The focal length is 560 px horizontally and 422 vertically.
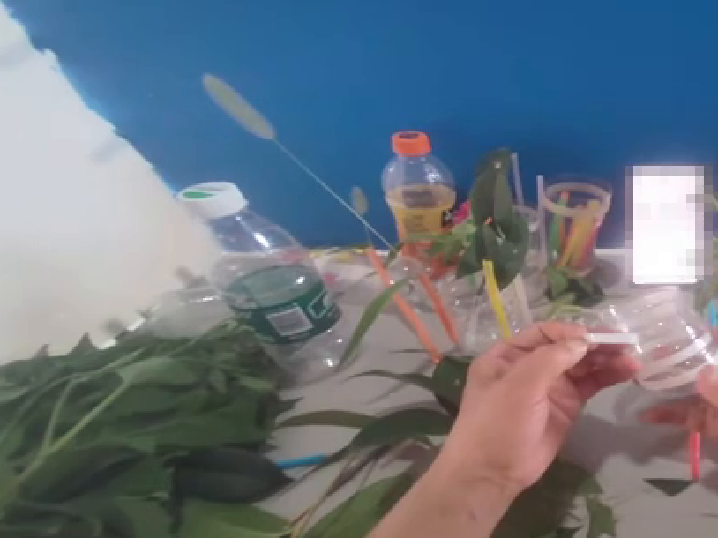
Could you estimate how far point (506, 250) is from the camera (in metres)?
0.44

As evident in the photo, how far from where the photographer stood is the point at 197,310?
0.61 metres

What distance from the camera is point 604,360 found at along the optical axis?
331 mm

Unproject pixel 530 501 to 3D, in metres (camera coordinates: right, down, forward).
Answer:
(0.107, 0.211, 0.388)

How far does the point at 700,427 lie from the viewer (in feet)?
1.14

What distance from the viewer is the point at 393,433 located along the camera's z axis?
1.540 ft

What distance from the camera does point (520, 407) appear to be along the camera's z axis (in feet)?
1.00

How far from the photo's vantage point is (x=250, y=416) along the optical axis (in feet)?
1.67

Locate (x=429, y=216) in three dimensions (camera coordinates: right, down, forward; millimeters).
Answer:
(61, -67, 578)

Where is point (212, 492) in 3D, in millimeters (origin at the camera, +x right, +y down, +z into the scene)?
(-82, 193, 471)

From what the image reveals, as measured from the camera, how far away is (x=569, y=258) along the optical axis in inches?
21.76

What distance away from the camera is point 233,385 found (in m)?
0.55
